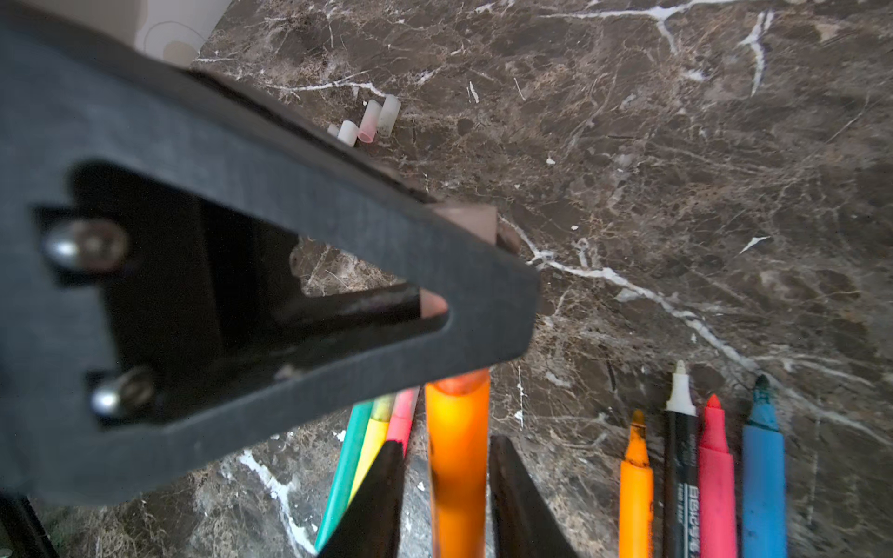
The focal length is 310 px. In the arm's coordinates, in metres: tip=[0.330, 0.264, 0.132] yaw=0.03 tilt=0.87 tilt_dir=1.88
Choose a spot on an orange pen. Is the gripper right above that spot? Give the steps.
Orange pen: at (456, 493)
Going straight down, the gripper lands at: (446, 455)
Error right in the image ≈ 0.007 m
Error up in the image ≈ -0.006 m
Image right, in the arm's axes = (cos(yaw), sin(yaw)) = (cos(0.03), sin(0.03)) = (1.000, 0.030)
Image up, in the arm's axes = (-sin(yaw), cos(yaw)) = (-0.030, 1.000)
Move = error right * image right + error up * image up = 0.007 * (1.000, 0.030) + (-0.006) * (-0.030, 1.000) = (0.007, -0.006) m
New position = tip + move = (0.330, 0.264) + (0.007, -0.006) = (0.337, 0.258) m
Distance to move = sqrt(0.007^2 + (-0.006)^2) = 0.009 m
Lined up (within 0.02 m)? 0.009 < 0.02, so yes
